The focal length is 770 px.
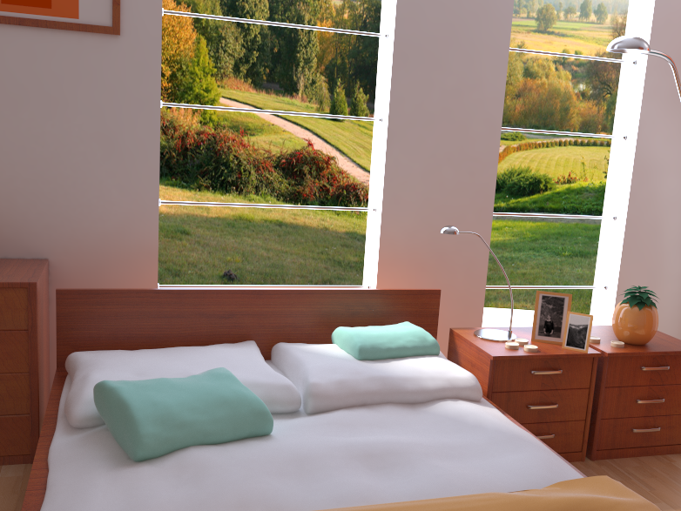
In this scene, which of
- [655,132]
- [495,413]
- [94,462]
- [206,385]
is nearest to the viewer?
[94,462]

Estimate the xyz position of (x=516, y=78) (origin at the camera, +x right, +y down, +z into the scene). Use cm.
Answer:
(120, -120, 523)

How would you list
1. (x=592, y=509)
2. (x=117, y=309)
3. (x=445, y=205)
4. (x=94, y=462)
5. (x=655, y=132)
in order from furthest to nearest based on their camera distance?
(x=655, y=132)
(x=445, y=205)
(x=117, y=309)
(x=94, y=462)
(x=592, y=509)

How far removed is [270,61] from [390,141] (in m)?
2.14

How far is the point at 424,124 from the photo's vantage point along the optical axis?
319 centimetres

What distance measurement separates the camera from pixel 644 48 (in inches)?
114

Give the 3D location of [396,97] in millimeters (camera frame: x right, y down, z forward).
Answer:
(228, -640, 3136)

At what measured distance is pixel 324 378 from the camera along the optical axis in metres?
2.43

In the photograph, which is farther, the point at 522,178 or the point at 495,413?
the point at 522,178

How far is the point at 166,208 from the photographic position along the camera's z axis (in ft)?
16.4

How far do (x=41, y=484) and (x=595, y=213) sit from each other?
4365mm

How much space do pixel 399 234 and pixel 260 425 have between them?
132cm

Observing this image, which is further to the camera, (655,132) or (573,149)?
(573,149)

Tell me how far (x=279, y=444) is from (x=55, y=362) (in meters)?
1.28

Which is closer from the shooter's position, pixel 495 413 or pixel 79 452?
pixel 79 452

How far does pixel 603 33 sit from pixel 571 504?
4.17 metres

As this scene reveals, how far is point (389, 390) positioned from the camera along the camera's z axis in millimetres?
2449

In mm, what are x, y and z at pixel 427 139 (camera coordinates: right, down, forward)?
(360, -479, 3202)

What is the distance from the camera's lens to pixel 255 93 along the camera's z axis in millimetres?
5052

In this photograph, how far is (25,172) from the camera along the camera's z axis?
282 centimetres

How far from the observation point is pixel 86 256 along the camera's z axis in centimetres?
293

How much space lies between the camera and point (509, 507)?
173 cm

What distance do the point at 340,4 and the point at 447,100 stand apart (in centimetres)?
216
